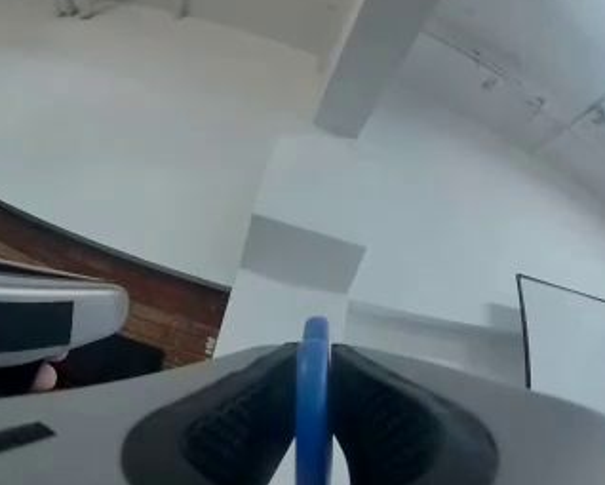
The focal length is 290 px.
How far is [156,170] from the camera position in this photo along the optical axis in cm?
109.7

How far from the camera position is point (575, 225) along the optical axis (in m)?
1.81

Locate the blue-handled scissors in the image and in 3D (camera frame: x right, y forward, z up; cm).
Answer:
(311, 447), at (0.2, 8.9, -7.0)

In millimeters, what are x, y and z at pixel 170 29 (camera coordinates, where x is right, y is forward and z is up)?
(-892, 1472, 1347)

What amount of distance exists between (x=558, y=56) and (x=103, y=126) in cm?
297.9

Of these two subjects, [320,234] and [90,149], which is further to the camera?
[90,149]

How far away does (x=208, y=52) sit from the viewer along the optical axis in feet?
4.81

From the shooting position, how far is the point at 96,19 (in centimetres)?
134.6

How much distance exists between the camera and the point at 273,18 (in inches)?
60.52

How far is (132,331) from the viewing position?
0.97m

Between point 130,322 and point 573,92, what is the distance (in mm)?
3289

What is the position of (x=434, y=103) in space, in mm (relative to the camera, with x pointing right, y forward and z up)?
(995, 1854, 1031)

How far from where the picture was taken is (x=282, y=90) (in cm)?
148.6

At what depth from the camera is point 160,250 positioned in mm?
987

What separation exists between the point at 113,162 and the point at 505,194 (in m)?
2.24

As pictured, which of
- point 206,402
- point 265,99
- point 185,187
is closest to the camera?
point 206,402

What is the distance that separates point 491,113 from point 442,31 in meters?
0.77

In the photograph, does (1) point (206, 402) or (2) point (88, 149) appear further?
(2) point (88, 149)
